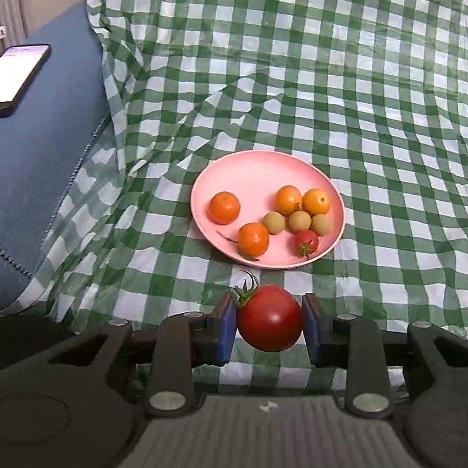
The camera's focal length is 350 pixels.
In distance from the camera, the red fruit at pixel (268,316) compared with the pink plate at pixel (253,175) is closer.
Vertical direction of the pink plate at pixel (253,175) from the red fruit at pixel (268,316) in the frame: up
